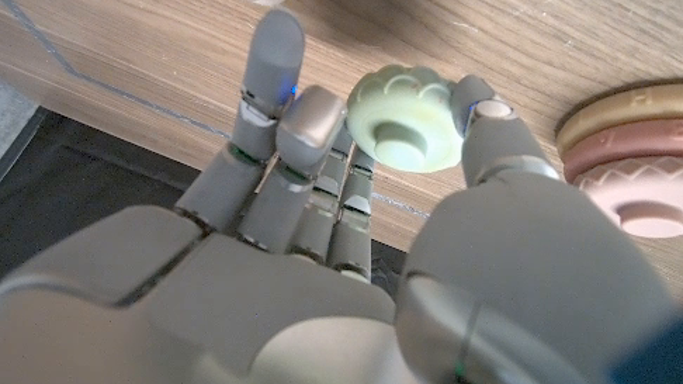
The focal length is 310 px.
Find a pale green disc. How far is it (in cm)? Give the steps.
Pixel: (404, 123)
Opposite edges: (405, 68), (405, 170)
Apparent span = 170 - 68 = 102 px
Actual span ≈ 4.2 cm
Distance from the camera = focal length * actual span / apparent span = 310 * 4.2 / 102 = 12.8 cm
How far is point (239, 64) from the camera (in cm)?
28.1
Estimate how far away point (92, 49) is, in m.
0.349
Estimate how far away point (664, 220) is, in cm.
17.0
